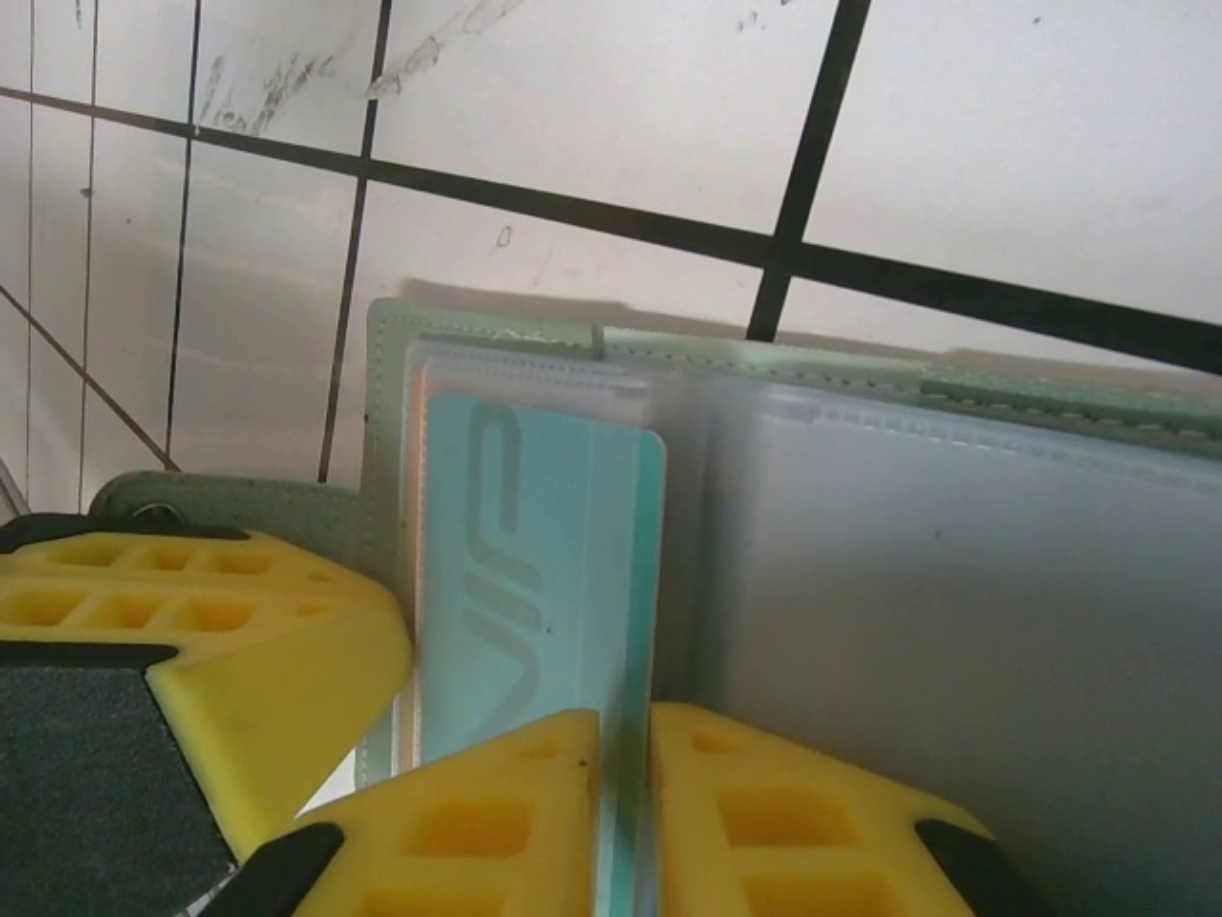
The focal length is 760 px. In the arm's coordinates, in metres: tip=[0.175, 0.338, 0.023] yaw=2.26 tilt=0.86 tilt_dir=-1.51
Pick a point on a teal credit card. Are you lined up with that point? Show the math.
Teal credit card: at (541, 543)
Where the gripper would land if it went straight down: (631, 743)
Offset right in the image ~ -0.016 m
Offset up in the image ~ 0.025 m
Image right, in the arm's axes = (cos(yaw), sin(yaw)) = (cos(2.26), sin(2.26)) = (-0.636, 0.772)
Image up, in the arm's axes = (-sin(yaw), cos(yaw)) = (-0.772, -0.636)
Move = offset right * image right + offset up * image up = -0.016 * (-0.636, 0.772) + 0.025 * (-0.772, -0.636) = (-0.009, -0.028) m
Goal = tip + move = (0.175, 0.338) + (-0.009, -0.028) = (0.166, 0.310) m
Length of the move = sqrt((-0.009)**2 + (-0.028)**2) = 0.029 m
Lined up (within 0.02 m)? 0.029 >= 0.02, so no
